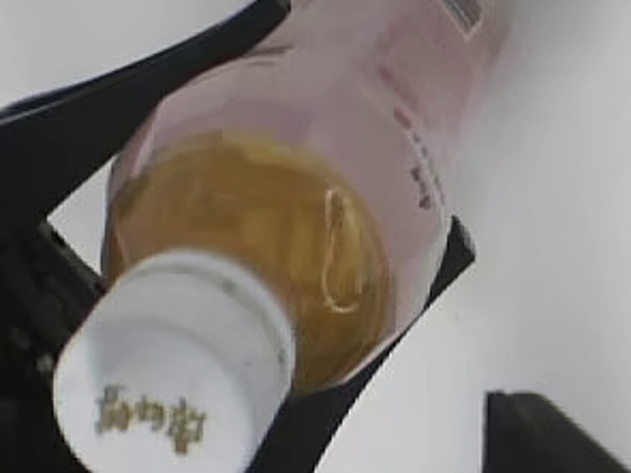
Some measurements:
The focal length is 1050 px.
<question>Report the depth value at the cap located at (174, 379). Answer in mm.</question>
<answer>Approx. 131 mm.</answer>
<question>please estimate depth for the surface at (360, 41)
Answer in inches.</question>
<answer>Approx. 8.7 in.</answer>
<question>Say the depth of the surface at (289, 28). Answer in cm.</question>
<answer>Approx. 22.7 cm.</answer>
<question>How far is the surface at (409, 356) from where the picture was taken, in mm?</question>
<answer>Approx. 390 mm.</answer>
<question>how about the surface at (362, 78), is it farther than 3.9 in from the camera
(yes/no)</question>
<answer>Yes.</answer>
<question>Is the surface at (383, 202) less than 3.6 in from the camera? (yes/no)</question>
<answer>No.</answer>
